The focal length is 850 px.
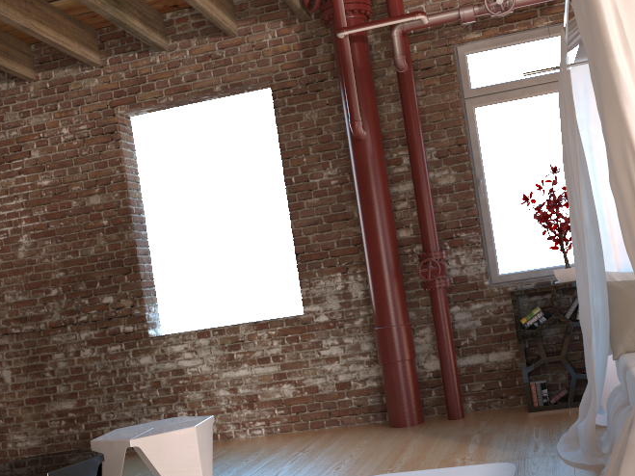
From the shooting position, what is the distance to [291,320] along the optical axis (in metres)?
6.49

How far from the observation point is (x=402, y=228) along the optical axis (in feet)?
20.6

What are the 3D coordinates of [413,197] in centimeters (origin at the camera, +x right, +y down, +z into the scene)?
(71, -30, 626)

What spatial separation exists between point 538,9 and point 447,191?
1.44m

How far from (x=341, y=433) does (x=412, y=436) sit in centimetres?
73

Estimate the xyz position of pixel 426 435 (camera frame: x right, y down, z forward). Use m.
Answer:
(0.72, 1.30, 5.51)

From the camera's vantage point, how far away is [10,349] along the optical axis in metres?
7.16

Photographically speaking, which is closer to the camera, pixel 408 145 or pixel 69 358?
pixel 408 145

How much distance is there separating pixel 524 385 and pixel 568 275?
814 millimetres

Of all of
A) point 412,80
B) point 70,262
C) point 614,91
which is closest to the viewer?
point 614,91

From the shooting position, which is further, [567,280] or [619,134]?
[567,280]

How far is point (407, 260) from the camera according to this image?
6.26 metres

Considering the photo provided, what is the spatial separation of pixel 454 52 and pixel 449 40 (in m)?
0.11

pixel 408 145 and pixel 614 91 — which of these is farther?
pixel 408 145

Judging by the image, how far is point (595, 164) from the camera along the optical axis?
4.72 metres

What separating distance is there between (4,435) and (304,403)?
2.61 meters

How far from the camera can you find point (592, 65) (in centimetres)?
297

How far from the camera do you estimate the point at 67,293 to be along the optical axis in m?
7.02

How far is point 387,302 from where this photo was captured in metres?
5.98

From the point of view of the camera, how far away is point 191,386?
6.71 meters

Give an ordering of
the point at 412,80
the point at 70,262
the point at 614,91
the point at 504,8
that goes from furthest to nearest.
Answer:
the point at 70,262
the point at 412,80
the point at 504,8
the point at 614,91

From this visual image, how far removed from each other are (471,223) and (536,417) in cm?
148

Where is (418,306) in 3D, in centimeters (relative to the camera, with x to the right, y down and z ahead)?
(75, 51, 623)
